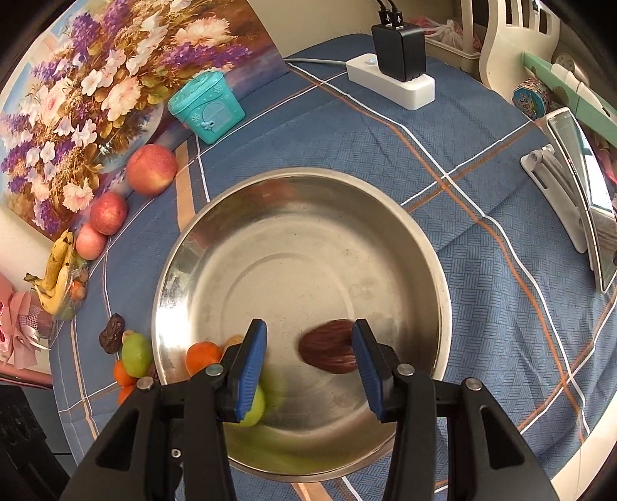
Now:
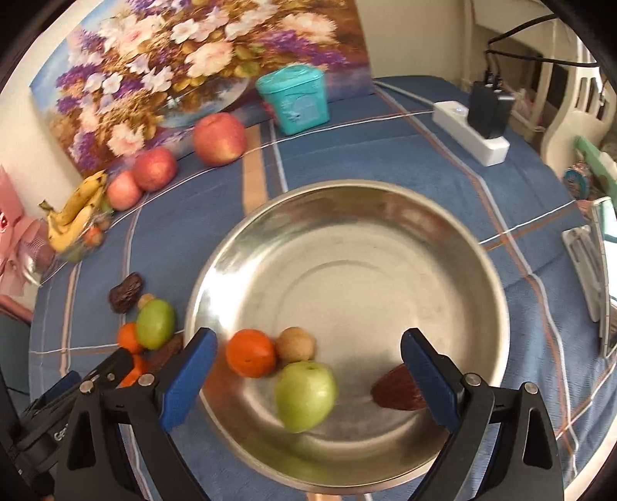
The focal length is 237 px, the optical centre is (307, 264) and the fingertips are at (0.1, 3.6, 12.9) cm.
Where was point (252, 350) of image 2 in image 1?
[201, 362]
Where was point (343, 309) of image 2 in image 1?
[276, 304]
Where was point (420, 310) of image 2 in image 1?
[350, 289]
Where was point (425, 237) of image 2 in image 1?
[342, 211]
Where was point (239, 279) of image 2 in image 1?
[187, 299]
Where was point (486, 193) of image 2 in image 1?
[413, 140]
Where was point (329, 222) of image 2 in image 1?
[248, 223]
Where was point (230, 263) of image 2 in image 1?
[175, 288]
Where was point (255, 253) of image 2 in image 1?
[193, 271]
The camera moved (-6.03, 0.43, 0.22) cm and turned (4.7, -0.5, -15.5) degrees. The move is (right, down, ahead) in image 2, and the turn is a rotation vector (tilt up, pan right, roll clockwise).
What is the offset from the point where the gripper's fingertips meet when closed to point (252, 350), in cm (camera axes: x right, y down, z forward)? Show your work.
In image 1: (201, 362)
Lens distortion: too large to triangulate
Depth by eye ≈ 15.0 cm
Right of the camera ≈ -3.8 cm
Down from the camera ≈ 5.8 cm
Offset = (right, down, depth) − fingertips = (-3.8, 5.8, 15.0) − (0.1, 3.6, 12.9) = (-3.9, 2.2, 2.1) cm
Between the fingers? no
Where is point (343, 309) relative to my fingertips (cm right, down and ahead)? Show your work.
In image 1: (276, 304)
Lens distortion: small
Corrected for the turn = (276, 304) rotated by (-4.7, 0.5, 15.5) degrees = (265, 314)
Parallax in x = 265 − 343 = -78 px
Pixels from centre = 265 − 307 = -42 px
Depth = (focal length × move right − pixels from centre × move ahead) ÷ parallax = (237 × (-6.03) − (-42) × 0.22) ÷ (-78) = (-1429.11 − (-9.24)) ÷ (-78) = -1419.87 ÷ (-78) = 18.2 cm
Right of the camera = (x − centre x) × depth ÷ focal length = (343 − 307) × 18.2 ÷ 237 = 2.8 cm
Down from the camera = (y − centre y) × depth ÷ focal length = (309 − 264) × 18.2 ÷ 237 = 3.5 cm
Offset = (right, down, depth) − fingertips = (2.8, 3.5, 18.2) − (0.1, 3.6, 12.9) = (2.7, -0.1, 5.3) cm
Between the fingers? no
